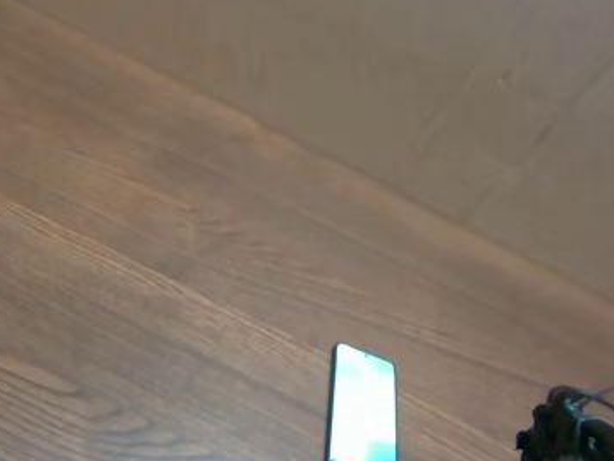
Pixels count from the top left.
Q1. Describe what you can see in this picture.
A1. A brown surface with visible wood grain fills most of the view, with a plain grey-brown area beyond its edge at the upper right. A phone with a bright, pale screen lies on the wood near the bottom. Part of a black object with thin wires or cables shows in the bottom right corner.

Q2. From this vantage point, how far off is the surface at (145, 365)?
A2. 51.7 cm

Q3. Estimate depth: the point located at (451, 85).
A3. 81.4 cm

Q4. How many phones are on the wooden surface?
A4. There is one phone.

